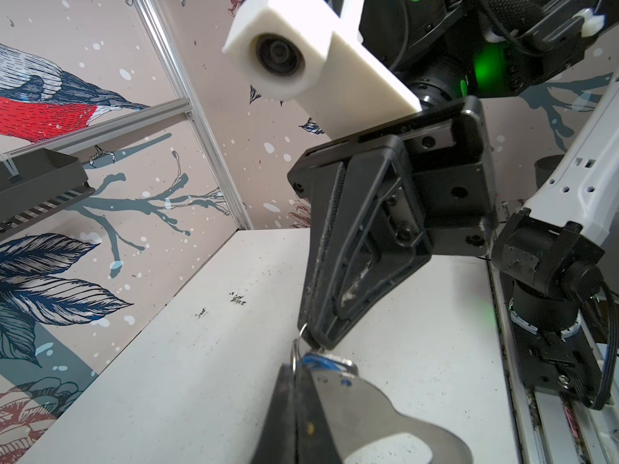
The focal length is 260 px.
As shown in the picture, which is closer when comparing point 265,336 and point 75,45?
point 265,336

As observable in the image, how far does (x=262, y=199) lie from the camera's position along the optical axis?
88.7 centimetres

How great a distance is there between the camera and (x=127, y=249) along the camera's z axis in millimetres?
634

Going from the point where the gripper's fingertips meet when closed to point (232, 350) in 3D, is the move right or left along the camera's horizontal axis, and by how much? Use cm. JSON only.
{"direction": "left", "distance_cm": 14.1}

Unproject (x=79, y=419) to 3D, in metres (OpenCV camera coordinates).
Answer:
(-0.427, 0.325, 0.461)

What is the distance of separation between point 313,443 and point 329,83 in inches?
4.80

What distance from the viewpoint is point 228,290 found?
64.8 cm

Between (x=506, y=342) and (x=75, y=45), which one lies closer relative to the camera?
(x=506, y=342)

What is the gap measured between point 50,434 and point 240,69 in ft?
2.282

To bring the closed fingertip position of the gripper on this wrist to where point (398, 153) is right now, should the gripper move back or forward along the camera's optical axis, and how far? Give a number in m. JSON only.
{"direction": "forward", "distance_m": 0.024}

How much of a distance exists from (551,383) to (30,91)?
3.098 ft

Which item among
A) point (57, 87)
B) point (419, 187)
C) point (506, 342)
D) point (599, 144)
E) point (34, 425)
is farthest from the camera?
point (57, 87)

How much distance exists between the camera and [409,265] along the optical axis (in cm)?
13.6

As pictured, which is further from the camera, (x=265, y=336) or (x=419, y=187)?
(x=265, y=336)

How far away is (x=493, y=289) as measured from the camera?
44.8cm

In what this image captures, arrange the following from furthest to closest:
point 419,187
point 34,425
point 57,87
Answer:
1. point 57,87
2. point 34,425
3. point 419,187

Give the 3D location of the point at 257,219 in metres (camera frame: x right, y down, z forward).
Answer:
(-0.195, -0.043, 0.955)

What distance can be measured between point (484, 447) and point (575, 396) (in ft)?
0.370

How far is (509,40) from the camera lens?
0.547 feet

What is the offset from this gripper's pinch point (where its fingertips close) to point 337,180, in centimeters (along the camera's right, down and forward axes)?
(2.1, -7.3, 3.6)

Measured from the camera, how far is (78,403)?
19.32 inches

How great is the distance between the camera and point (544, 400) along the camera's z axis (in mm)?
316

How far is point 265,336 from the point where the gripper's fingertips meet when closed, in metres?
0.433

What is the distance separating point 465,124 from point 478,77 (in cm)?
11.6

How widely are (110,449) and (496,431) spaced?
1.783ft

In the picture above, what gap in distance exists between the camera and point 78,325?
54.2cm

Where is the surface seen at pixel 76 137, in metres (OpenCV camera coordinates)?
(-0.479, -0.181, 0.501)
